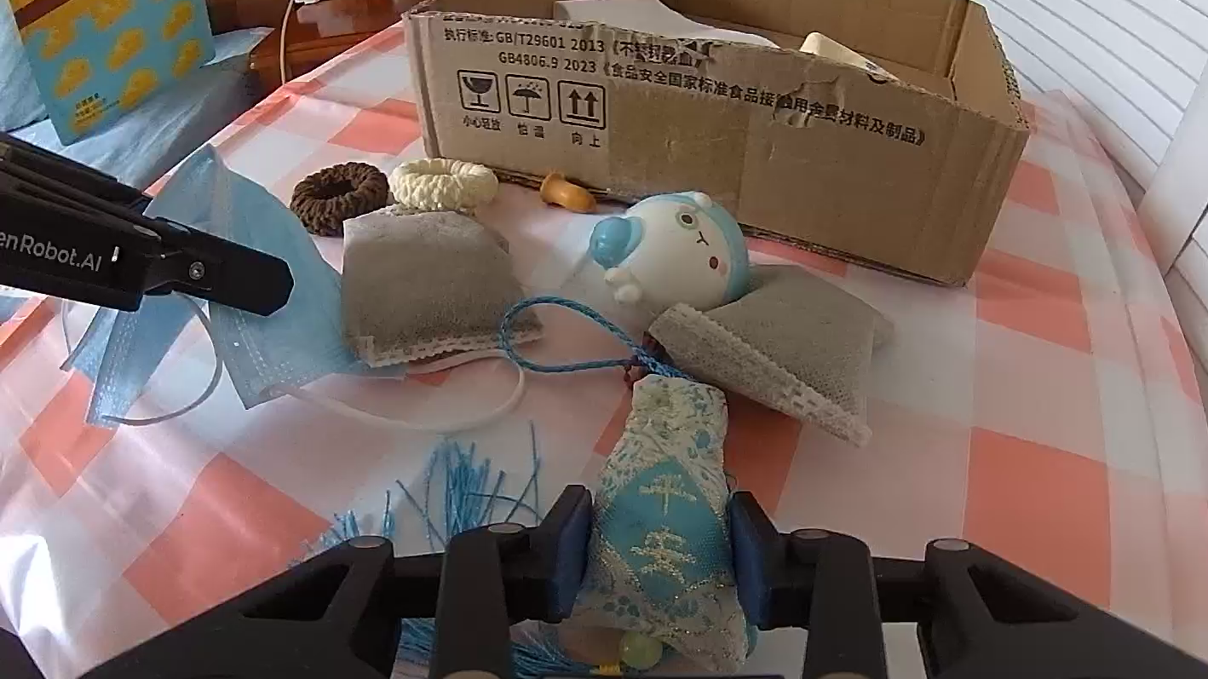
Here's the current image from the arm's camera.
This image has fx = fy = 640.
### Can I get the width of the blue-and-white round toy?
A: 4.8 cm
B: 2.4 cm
A: 4.8 cm

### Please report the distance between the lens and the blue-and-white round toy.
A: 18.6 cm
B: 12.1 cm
A: 18.6 cm

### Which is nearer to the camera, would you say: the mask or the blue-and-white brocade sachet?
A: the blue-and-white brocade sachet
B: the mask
A: the blue-and-white brocade sachet

